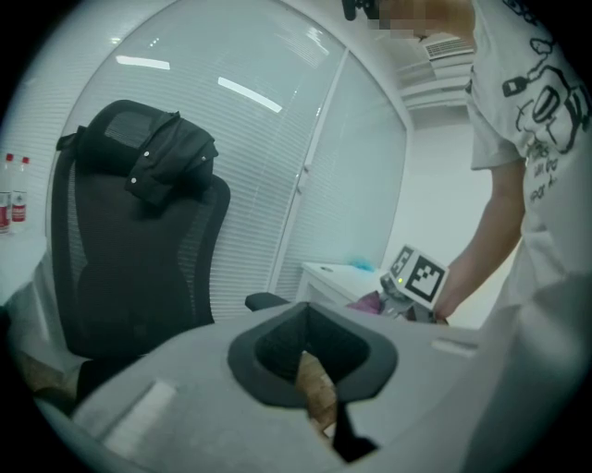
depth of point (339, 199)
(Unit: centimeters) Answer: I'd estimate 77.8 centimeters.
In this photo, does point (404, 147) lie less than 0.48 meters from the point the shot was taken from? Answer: No.
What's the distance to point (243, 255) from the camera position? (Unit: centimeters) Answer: Depth: 55.2 centimeters.
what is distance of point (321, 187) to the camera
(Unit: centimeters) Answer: I'd say 69.5 centimeters.
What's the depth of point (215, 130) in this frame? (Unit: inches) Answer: Looks like 15.6 inches.
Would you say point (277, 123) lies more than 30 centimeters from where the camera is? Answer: Yes.
